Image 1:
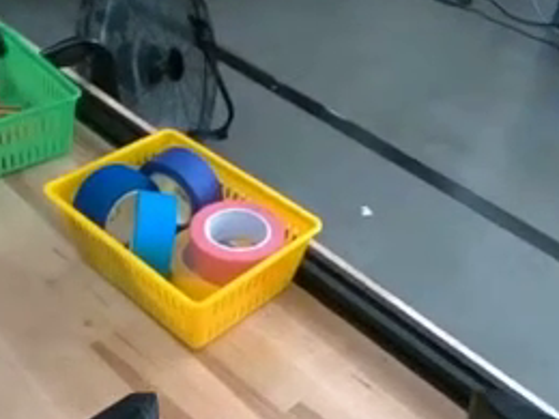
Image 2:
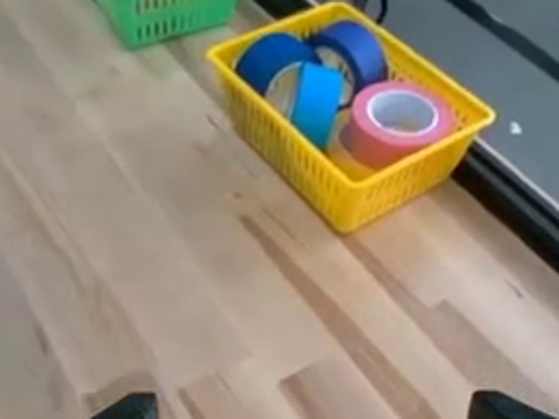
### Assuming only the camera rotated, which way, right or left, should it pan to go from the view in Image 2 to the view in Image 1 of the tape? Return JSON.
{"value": "right"}

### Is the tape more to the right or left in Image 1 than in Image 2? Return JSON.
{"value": "left"}

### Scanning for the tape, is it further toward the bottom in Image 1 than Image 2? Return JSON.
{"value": "yes"}

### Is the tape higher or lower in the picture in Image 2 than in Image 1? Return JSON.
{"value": "higher"}

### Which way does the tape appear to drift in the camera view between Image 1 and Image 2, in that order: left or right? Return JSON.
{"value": "right"}

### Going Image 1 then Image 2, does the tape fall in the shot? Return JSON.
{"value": "no"}

